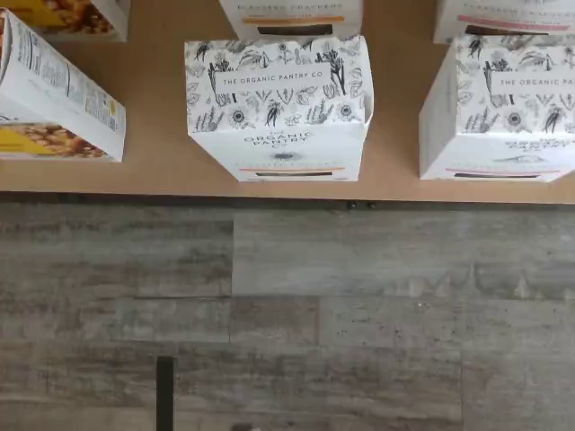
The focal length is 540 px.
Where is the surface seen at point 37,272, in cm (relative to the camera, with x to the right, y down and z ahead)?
(-29.6, 5.4, 62.6)

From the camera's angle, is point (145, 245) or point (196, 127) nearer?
point (196, 127)

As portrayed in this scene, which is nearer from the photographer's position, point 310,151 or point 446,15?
point 310,151

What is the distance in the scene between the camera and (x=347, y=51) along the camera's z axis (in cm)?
34.7

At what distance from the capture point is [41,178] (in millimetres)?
561

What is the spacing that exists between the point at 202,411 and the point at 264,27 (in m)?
0.401

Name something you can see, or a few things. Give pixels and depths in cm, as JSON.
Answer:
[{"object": "look-alike carton", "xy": [503, 109], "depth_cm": 34.4}, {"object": "granola box", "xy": [55, 91], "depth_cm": 42.0}, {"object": "table", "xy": [152, 170], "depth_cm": 55.0}, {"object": "white box", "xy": [278, 109], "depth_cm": 35.5}]

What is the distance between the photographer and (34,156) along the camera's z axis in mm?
537

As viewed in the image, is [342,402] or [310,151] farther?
[342,402]

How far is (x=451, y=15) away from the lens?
474 mm

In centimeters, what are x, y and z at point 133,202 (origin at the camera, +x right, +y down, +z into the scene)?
(-18.6, -2.6, 62.4)

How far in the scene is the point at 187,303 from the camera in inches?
23.79

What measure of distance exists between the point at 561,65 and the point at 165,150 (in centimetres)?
36.5

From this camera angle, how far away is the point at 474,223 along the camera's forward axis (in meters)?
0.585

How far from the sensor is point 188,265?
61.0cm

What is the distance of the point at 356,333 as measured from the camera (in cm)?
58.3

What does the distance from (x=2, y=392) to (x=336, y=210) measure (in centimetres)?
42.9

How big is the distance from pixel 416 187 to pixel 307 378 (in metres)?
0.234
